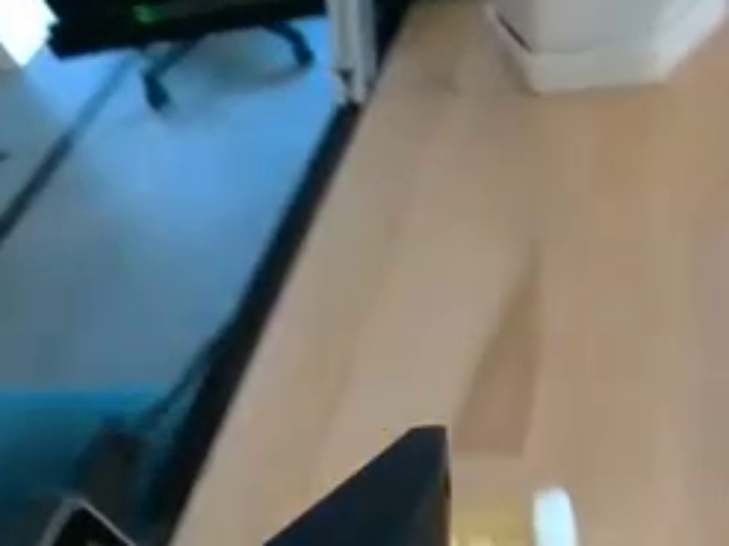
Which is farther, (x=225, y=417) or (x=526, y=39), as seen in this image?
(x=526, y=39)

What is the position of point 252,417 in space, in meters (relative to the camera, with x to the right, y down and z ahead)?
(-0.045, 0.061, 0.411)

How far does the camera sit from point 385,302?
0.432 m

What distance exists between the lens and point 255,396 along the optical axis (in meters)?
0.419

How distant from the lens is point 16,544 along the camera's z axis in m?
0.327

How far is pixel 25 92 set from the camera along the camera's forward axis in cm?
289.2

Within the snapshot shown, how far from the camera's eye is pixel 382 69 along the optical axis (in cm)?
58.5

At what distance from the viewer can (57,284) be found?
211.7 centimetres

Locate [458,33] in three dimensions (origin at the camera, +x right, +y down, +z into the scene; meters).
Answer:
(0.059, -0.145, 0.584)

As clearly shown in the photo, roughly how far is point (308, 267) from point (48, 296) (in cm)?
173.3

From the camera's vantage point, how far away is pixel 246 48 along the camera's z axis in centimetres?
264.7

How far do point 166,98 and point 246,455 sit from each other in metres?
2.293

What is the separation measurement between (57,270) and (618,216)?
189.4cm

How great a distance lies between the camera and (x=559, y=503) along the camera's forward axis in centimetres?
29.9

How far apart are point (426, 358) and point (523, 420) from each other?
0.189ft

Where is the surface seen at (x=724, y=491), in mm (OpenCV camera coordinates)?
(120, 73, 303)

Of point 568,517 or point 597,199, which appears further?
point 597,199

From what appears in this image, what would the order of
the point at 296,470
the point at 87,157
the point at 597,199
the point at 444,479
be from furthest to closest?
1. the point at 87,157
2. the point at 597,199
3. the point at 296,470
4. the point at 444,479

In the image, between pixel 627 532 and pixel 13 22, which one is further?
pixel 13 22

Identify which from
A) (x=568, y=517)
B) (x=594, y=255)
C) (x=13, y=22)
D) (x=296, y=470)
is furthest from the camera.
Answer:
(x=13, y=22)

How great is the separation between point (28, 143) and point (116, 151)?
0.328 metres

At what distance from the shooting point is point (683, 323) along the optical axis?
360 millimetres

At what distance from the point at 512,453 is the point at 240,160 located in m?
1.943
